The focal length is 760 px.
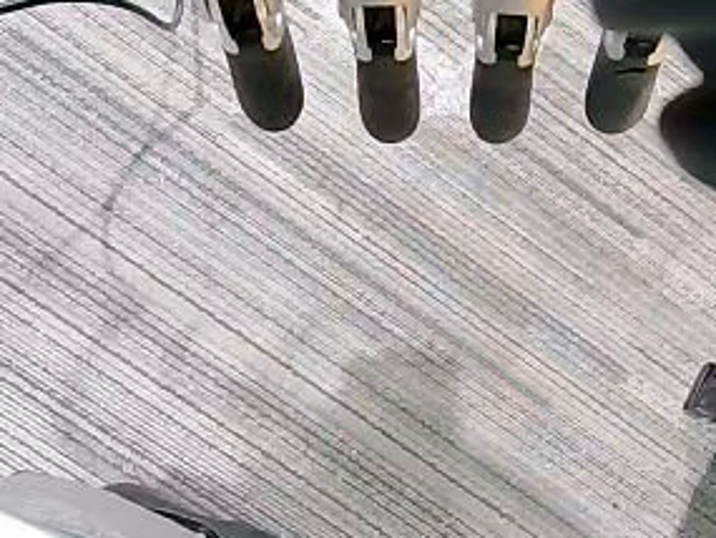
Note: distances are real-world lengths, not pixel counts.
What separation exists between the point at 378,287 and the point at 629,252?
0.233 m

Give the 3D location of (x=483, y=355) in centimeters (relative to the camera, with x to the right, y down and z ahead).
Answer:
(10.3, 7.1, 60.6)

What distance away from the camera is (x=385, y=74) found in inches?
7.25

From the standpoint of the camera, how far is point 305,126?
0.626 metres

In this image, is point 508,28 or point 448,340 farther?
point 448,340

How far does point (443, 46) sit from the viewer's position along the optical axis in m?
0.667

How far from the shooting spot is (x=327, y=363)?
1.924ft

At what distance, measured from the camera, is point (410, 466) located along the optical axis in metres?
0.578

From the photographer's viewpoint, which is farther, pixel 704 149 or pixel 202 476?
pixel 202 476

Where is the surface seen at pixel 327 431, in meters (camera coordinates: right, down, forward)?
(-0.021, 0.121, 0.576)

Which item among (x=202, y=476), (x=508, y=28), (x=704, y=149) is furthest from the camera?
(x=202, y=476)

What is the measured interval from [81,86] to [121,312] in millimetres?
179

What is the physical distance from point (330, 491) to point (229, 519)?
0.071 meters

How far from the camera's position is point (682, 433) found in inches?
24.09

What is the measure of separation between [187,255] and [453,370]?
0.733ft

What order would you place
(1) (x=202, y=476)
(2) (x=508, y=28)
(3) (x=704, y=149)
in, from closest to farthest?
(3) (x=704, y=149)
(2) (x=508, y=28)
(1) (x=202, y=476)

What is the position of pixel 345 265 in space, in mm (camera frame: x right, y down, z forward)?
(-8, -3, 605)

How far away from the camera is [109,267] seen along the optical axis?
584 mm

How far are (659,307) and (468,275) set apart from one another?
0.179m

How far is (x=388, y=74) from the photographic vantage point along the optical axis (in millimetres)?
184

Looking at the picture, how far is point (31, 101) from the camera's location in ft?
1.975

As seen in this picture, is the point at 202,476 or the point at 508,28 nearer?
the point at 508,28

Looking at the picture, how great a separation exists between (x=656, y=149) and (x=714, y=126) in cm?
68.5
